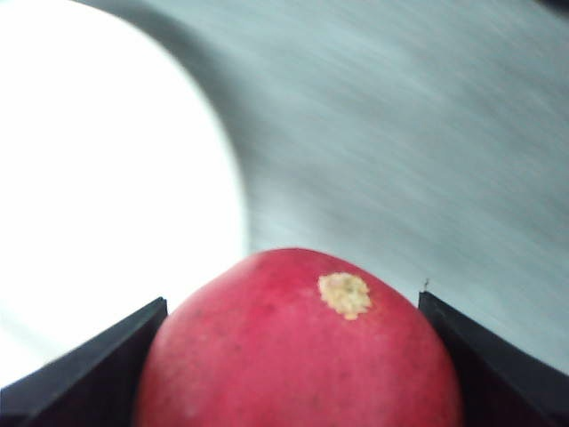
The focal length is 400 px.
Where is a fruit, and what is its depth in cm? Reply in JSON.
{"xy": [295, 338], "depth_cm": 7.4}
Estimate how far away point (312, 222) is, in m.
0.20
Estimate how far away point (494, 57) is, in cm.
16.7
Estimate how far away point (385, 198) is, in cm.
19.0
